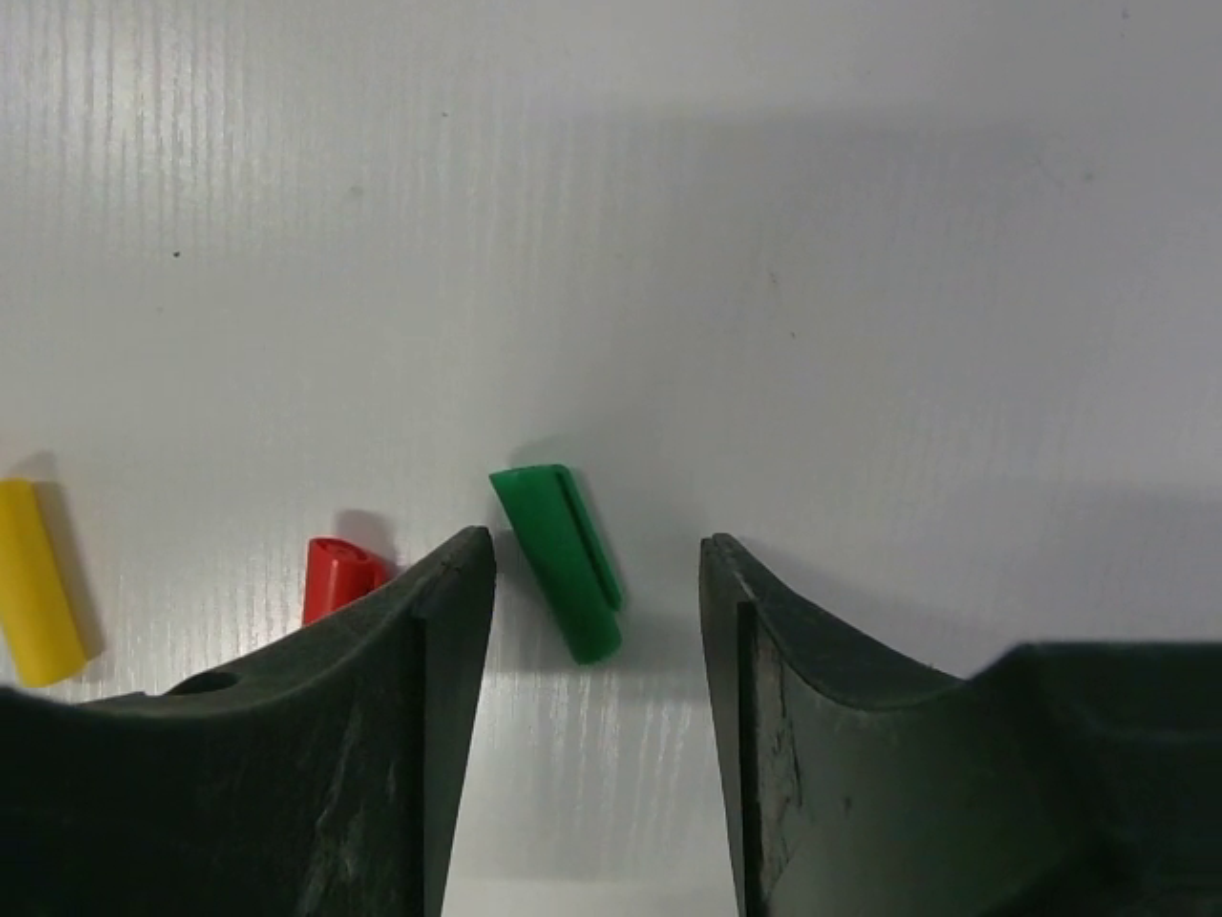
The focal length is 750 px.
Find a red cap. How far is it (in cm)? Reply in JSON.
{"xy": [338, 577], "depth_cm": 14.5}
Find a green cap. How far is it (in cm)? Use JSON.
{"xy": [558, 554], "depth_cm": 14.6}
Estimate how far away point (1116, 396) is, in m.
0.15
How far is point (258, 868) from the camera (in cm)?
6.1
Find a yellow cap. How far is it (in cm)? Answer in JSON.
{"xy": [39, 608], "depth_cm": 14.9}
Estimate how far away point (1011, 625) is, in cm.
15.6
